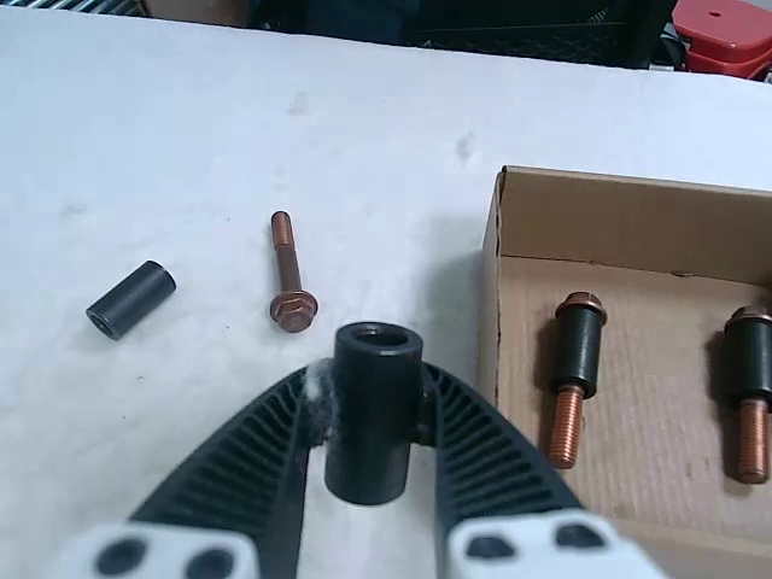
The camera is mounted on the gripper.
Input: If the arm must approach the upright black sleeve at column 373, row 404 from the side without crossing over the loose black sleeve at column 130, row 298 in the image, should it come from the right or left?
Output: right
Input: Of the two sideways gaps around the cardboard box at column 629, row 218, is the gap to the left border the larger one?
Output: yes
